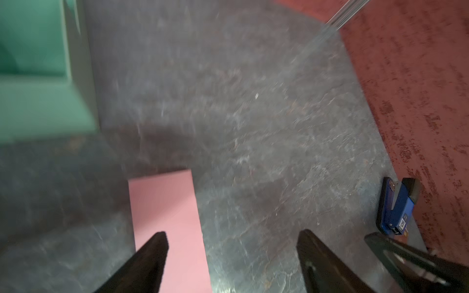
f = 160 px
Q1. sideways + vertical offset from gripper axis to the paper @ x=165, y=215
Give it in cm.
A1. left 8.0 centimetres, then down 6.8 centimetres

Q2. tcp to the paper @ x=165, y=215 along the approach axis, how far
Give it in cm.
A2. roughly 7.5 centimetres

